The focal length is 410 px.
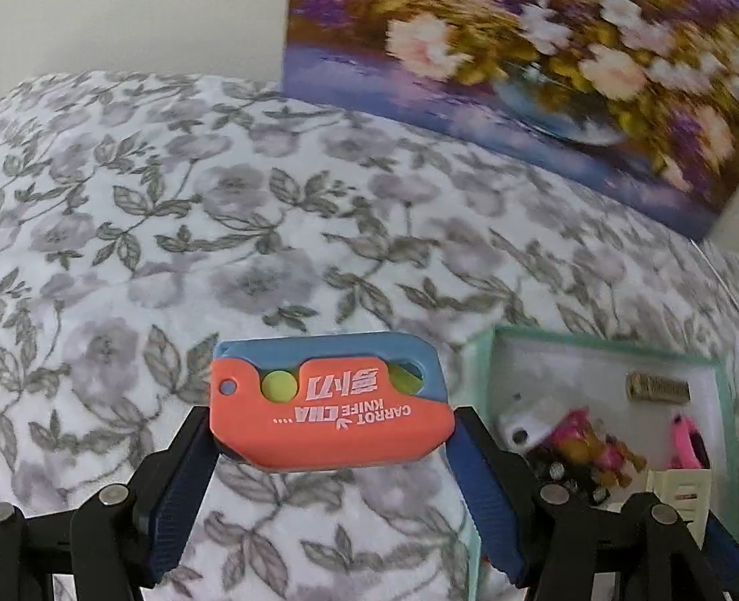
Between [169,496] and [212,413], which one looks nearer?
[169,496]

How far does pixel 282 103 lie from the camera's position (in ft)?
1.375

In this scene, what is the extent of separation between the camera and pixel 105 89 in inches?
16.17

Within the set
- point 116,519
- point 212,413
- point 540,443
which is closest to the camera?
point 116,519

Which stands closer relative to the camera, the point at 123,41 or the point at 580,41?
the point at 580,41

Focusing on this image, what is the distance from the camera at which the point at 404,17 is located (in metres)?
0.338

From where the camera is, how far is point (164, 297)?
269mm

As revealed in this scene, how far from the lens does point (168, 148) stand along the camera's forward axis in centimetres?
36.1

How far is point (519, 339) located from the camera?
11.30 inches

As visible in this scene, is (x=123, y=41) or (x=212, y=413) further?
(x=123, y=41)

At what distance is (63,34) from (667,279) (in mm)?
887

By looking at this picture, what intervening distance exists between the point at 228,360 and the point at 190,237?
234 millimetres

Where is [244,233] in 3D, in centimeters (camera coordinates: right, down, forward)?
(-10.1, -5.4, 31.8)

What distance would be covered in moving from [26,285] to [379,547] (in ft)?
1.125

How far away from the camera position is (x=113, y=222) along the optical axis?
1.001ft

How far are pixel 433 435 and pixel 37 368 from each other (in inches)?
11.43

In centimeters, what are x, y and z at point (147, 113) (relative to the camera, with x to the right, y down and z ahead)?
(-25.1, -21.9, 38.7)

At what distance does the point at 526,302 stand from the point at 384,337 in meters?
0.236

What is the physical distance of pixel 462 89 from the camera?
0.385m

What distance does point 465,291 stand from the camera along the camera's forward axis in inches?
12.61

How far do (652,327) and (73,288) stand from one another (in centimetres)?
52.5

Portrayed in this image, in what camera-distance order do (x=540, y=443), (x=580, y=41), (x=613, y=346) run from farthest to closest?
(x=580, y=41) > (x=613, y=346) > (x=540, y=443)

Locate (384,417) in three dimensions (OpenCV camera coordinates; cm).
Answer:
(0.4, 3.1, 10.6)
